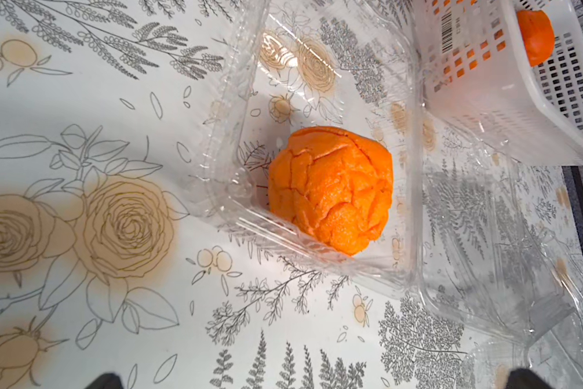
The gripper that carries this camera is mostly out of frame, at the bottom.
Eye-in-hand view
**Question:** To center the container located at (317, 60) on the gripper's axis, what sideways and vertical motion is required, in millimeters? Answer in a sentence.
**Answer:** Aligning the claw with the container located at (317, 60) in the gripper's frame takes 6 mm right and 22 mm up.

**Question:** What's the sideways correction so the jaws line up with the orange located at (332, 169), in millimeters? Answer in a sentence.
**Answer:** Centering the tool tip on the orange located at (332, 169) calls for a sideways translation of 11 mm right.

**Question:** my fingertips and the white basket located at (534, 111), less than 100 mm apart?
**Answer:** no

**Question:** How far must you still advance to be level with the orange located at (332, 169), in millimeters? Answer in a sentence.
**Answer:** Counting only the direction the gripper points, the orange located at (332, 169) is ahead of the jaw tips by 105 mm.

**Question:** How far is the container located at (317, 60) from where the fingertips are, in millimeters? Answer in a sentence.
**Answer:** The Euclidean distance from the gripper fingertips to the container located at (317, 60) is 231 mm.

